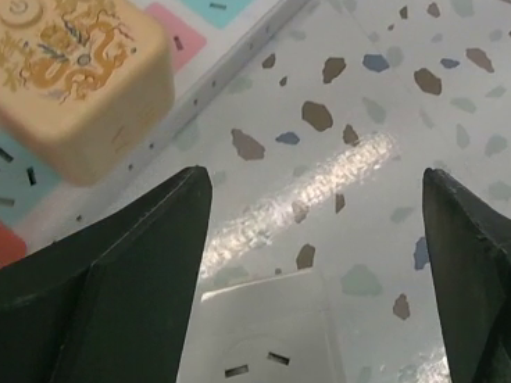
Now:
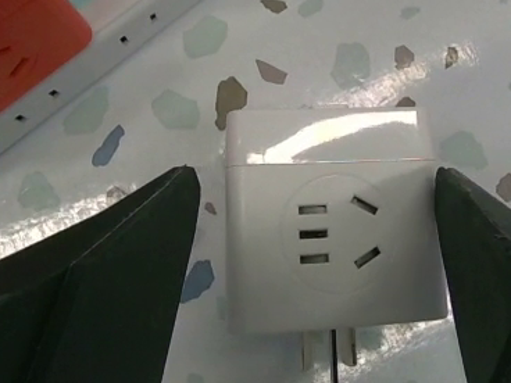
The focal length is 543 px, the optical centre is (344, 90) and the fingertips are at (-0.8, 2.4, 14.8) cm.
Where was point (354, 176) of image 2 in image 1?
[267, 335]
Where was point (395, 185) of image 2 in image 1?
[300, 336]
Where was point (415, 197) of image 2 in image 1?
[319, 342]
